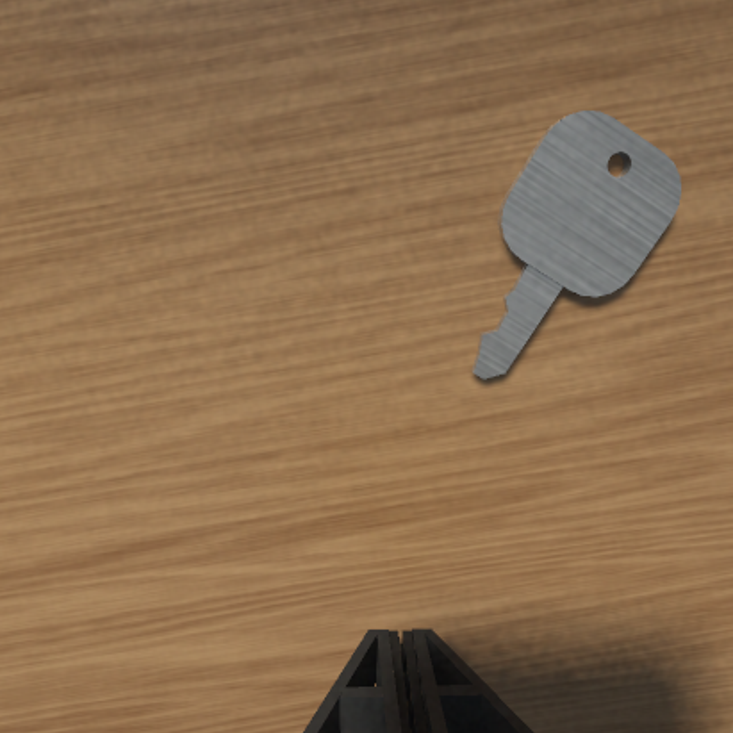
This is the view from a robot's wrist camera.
<question>Quick one: depth of the spot at <591, 667>?
a: 19.5 centimetres b: 28.1 centimetres c: 13.5 centimetres d: 40.6 centimetres</question>
<answer>c</answer>
<question>Quick one: depth of the key?
a: 2.7 centimetres b: 1.4 centimetres c: 10.5 centimetres d: 5.4 centimetres</question>
<answer>c</answer>
<question>Quick one: depth of the spot at <25, 708>?
a: 53.0 centimetres b: 26.9 centimetres c: 13.7 centimetres d: 104.4 centimetres</question>
<answer>c</answer>
<question>Quick one: depth of the spot at <86, 423>?
a: 6.8 centimetres b: 11.8 centimetres</question>
<answer>b</answer>
